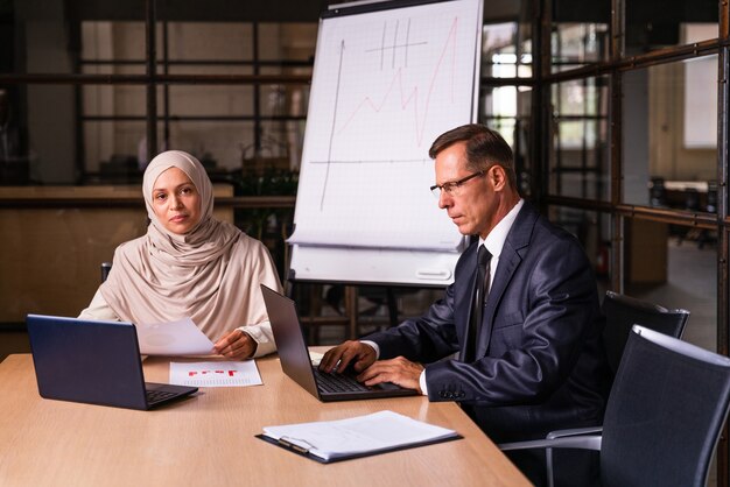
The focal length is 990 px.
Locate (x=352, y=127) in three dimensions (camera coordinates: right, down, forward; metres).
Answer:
(-0.04, -0.42, 3.63)

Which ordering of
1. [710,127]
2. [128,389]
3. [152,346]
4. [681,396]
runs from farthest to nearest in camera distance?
[710,127] → [152,346] → [128,389] → [681,396]

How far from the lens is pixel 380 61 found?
11.9 ft

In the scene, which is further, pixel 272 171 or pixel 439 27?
pixel 272 171

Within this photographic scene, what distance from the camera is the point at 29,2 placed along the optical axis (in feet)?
13.6

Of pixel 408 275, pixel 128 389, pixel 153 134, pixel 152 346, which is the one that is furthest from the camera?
pixel 153 134

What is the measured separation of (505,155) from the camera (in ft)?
7.59

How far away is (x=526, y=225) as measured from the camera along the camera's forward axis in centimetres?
229

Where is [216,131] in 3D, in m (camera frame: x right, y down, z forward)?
(-0.63, -0.48, 4.23)

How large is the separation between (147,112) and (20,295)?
0.95 meters

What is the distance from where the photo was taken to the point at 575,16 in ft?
12.7

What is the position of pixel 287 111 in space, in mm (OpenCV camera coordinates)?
(-332, -566, 4246)

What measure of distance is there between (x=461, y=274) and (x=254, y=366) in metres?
0.56

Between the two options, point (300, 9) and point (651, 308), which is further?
point (300, 9)

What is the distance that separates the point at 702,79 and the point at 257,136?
1.93 meters

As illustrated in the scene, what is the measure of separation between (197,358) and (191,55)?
2016 millimetres

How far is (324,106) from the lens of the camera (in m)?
3.71

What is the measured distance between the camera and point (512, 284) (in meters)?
2.26

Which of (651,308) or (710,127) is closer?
(651,308)

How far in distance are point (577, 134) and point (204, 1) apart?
66.1 inches

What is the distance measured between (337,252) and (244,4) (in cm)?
135

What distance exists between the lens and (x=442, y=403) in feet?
6.70

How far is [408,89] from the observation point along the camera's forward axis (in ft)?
11.6
